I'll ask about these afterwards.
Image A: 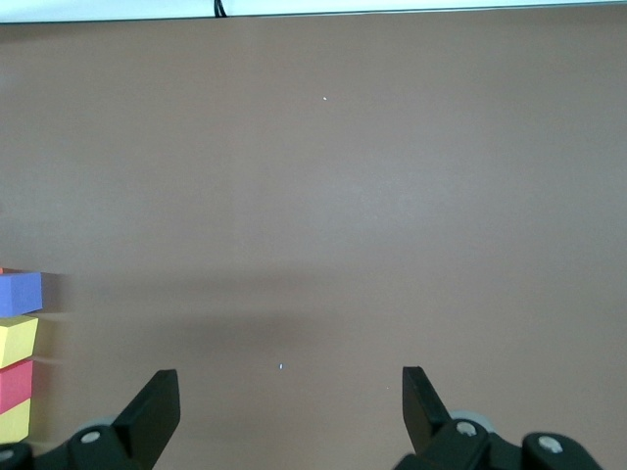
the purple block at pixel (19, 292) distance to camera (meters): 0.56
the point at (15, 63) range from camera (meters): 0.60
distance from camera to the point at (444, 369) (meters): 0.60
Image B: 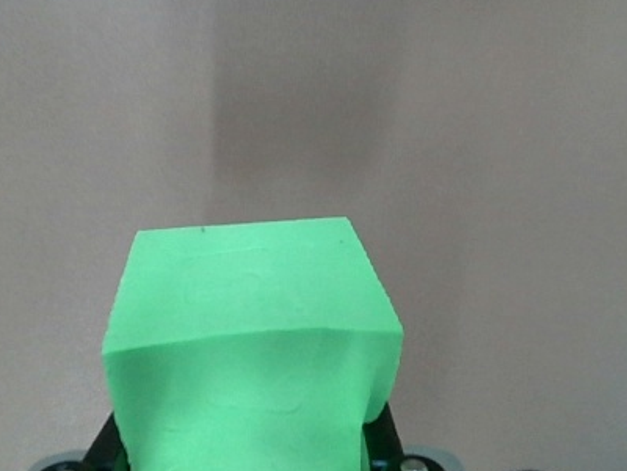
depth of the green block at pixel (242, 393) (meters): 0.13
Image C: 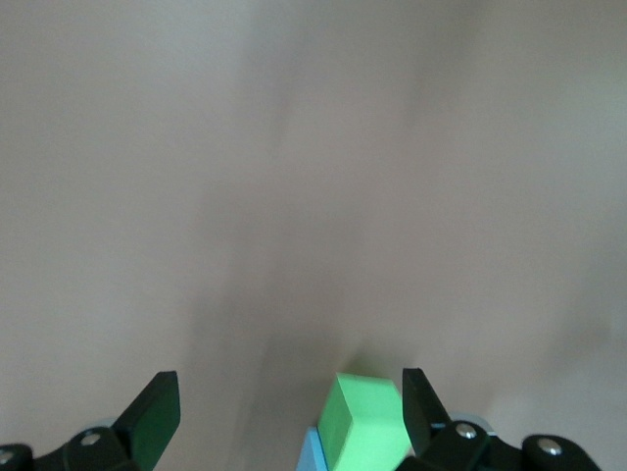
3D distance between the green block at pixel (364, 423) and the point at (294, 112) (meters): 0.25
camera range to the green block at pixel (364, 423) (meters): 0.30
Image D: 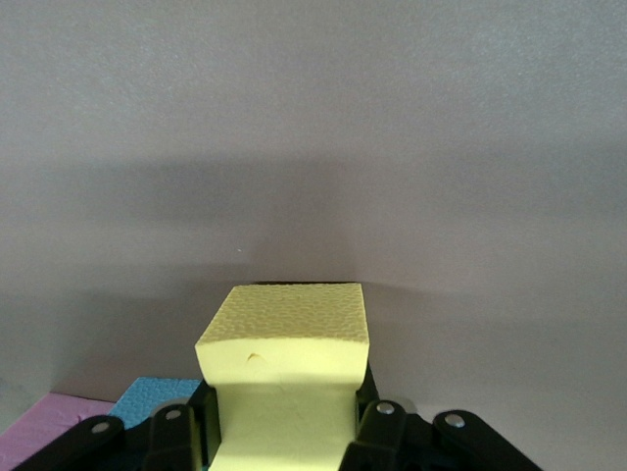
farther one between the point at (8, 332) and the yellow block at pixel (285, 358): point at (8, 332)
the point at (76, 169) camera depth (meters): 0.18
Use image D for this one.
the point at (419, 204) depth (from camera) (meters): 0.17
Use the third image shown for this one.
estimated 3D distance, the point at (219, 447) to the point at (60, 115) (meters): 0.31
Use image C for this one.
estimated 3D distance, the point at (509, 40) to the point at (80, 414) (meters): 0.47
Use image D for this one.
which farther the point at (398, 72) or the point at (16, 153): point at (16, 153)
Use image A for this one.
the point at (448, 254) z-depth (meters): 0.59
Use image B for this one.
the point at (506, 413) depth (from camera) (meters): 0.31
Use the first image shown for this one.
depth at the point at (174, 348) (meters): 0.61
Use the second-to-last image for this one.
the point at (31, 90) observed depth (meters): 0.25
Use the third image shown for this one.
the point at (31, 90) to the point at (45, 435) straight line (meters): 0.28
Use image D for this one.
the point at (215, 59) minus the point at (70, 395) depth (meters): -0.07
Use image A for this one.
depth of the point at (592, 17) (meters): 0.58
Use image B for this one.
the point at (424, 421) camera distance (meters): 0.31
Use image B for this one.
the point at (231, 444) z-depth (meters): 0.13
